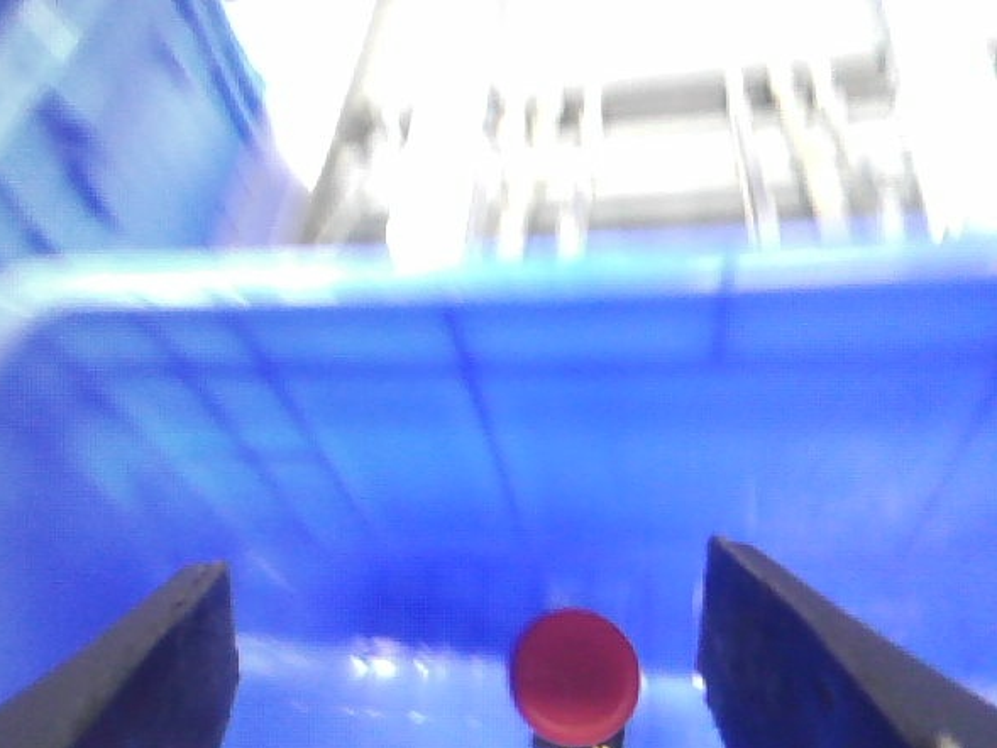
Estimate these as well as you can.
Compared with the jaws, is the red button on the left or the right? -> right
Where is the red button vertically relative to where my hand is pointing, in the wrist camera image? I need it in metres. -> down: 0.092
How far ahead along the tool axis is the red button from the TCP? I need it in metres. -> 0.106
